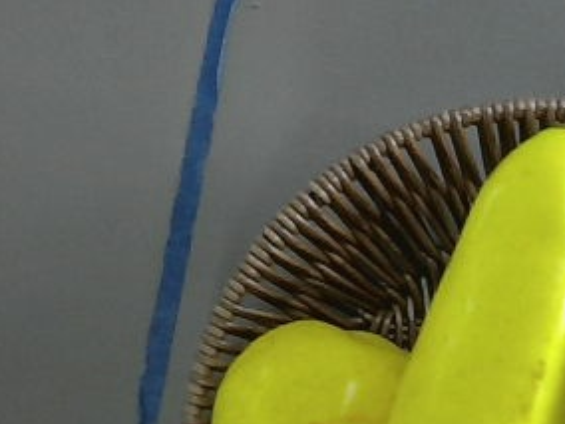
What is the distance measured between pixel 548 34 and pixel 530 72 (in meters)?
0.016

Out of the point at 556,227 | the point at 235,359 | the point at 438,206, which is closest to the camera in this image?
the point at 556,227

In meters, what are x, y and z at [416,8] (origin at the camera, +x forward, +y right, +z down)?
(0.348, 0.051, -0.078)

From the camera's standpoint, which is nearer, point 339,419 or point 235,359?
point 339,419

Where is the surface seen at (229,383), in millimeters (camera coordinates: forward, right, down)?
(272, -15, 50)

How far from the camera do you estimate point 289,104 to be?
35.3cm

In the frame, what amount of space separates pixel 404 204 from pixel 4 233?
164mm

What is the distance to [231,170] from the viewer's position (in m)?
0.354

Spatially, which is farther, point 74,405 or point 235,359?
point 74,405

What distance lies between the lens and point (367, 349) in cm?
26.4

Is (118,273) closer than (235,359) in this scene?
No

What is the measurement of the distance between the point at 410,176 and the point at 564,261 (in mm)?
89

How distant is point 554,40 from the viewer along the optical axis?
1.103 feet

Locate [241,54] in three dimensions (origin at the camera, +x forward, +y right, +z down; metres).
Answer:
(0.360, -0.016, -0.062)

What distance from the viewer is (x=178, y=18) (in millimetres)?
367

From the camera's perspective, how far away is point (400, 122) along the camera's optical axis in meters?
0.344

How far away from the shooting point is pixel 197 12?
1.199 feet

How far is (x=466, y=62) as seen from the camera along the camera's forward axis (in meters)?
0.342

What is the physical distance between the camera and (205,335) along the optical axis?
0.995 feet

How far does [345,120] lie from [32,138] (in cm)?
12.8

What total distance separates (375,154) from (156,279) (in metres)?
0.107

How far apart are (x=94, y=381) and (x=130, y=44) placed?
13.3 cm

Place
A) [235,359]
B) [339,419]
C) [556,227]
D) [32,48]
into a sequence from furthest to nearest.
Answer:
[32,48], [235,359], [339,419], [556,227]
